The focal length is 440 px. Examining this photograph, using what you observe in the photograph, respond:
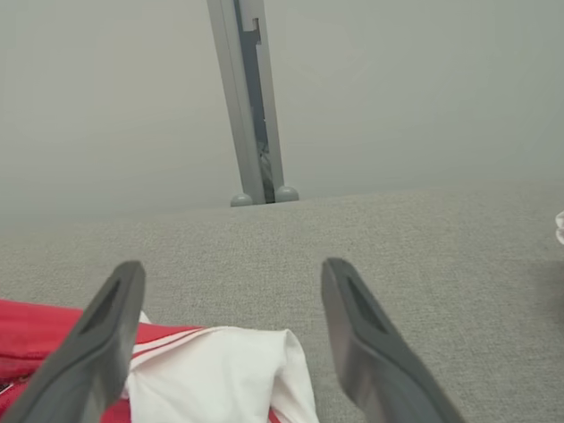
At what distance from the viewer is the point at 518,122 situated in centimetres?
69.9

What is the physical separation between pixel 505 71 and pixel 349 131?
0.222m

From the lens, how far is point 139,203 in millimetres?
753

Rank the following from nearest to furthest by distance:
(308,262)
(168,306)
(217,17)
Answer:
(168,306), (308,262), (217,17)

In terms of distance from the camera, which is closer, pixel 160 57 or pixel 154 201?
pixel 160 57

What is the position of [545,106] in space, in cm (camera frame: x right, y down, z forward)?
(37.6, -14.9, 68.7)

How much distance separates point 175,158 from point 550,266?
1.806 ft

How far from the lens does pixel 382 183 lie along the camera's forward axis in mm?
752

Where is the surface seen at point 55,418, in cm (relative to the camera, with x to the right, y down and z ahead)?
(-3.4, 3.1, 6.1)

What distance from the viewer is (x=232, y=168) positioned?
0.731 metres

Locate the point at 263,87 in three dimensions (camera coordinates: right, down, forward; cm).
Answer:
(-3.0, -18.6, 67.7)

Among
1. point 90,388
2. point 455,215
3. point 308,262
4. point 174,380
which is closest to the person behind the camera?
point 90,388

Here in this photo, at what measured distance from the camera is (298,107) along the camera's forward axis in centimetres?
69.1

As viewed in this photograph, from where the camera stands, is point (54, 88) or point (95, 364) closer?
point (95, 364)

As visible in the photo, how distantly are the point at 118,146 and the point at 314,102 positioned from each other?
1.044ft

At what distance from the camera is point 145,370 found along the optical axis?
17.9 cm

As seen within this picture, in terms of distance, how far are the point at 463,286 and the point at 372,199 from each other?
5.73 inches

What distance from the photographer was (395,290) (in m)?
0.299

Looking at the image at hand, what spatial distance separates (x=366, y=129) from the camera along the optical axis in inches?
27.80

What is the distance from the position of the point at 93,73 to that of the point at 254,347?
586 millimetres

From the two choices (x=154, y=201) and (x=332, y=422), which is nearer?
(x=332, y=422)

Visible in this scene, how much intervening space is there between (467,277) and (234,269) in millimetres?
161

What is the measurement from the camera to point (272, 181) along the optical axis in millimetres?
760
